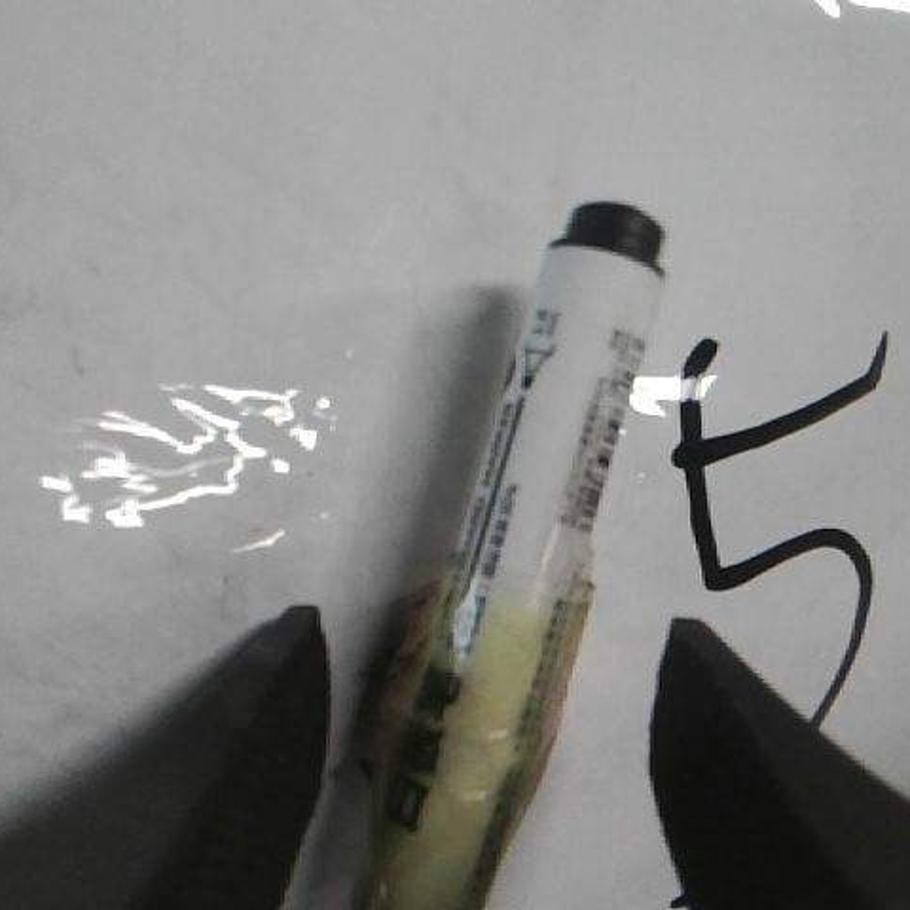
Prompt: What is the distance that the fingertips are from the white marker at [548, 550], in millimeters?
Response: 20 mm

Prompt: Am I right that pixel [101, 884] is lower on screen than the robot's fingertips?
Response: yes

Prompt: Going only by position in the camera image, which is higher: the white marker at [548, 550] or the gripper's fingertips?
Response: the white marker at [548, 550]

